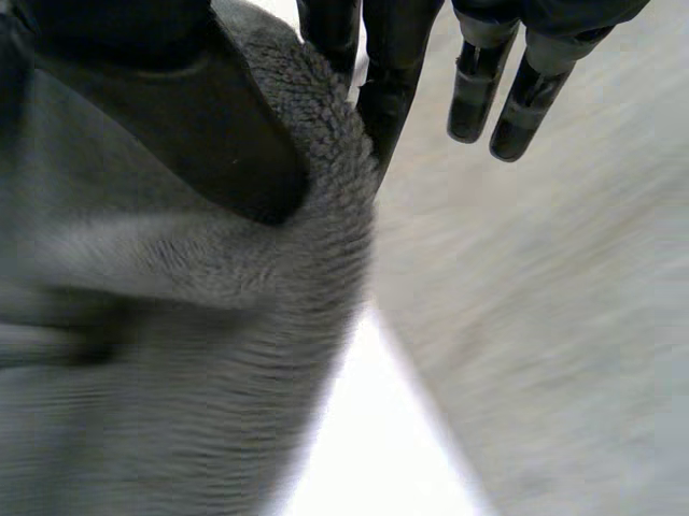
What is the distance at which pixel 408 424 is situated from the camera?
1.754 ft

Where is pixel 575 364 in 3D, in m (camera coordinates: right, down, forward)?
(0.284, 0.134, 0.509)

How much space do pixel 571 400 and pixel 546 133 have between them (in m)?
0.37

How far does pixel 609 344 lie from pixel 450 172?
340mm

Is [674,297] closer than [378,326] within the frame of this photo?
Yes

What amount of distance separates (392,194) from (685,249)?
417 millimetres

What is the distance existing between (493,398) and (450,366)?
0.233ft

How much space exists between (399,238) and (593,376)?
34.0 centimetres

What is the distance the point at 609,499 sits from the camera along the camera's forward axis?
0.45m

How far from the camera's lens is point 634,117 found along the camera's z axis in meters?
0.55

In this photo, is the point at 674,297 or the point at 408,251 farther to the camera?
the point at 408,251

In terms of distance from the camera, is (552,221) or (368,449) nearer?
(368,449)

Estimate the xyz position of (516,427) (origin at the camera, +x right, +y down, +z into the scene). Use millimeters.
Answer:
(219, 216, 526)

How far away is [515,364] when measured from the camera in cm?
54.9

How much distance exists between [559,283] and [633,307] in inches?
3.34

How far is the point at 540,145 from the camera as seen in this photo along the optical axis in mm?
615

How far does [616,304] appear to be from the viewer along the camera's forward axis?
0.50 metres

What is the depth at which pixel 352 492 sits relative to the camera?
383 mm

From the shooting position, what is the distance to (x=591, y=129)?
22.81 inches

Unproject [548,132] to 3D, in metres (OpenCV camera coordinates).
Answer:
(0.302, -0.177, 0.613)

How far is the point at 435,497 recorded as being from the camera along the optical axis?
0.46 meters
